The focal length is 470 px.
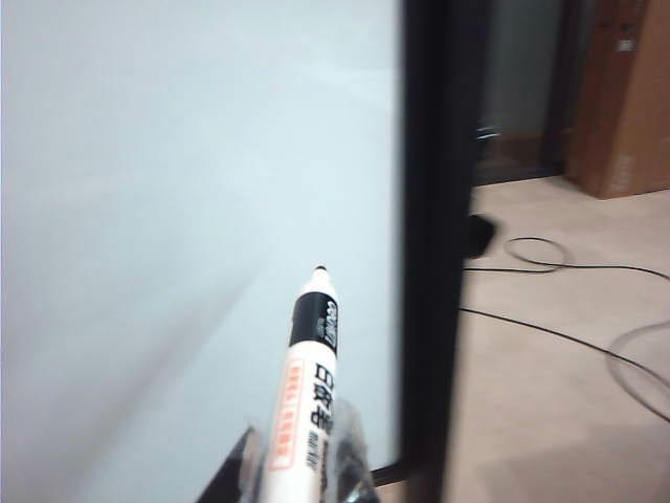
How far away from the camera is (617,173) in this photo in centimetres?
236.9

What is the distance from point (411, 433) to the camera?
0.30 meters

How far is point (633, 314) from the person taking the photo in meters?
1.57

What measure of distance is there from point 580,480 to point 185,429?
106.5 cm

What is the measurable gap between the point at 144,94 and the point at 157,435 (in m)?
0.17

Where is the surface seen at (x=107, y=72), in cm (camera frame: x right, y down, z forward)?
(-8.5, -6.4, 17.3)

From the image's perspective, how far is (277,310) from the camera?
0.24 m

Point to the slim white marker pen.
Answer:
[305, 393]

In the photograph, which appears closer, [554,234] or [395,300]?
[395,300]

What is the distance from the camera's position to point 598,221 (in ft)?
7.27

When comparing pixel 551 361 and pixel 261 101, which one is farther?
pixel 551 361

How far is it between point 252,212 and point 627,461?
1.21 metres

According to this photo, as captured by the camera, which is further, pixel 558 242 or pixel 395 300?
pixel 558 242

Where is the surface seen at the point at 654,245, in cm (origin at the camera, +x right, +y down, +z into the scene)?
(131.1, -1.8, 199.8)

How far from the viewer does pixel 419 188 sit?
224mm

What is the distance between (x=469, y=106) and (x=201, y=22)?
11.3 centimetres

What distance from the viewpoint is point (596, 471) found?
3.467ft

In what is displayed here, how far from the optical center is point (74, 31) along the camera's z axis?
165mm
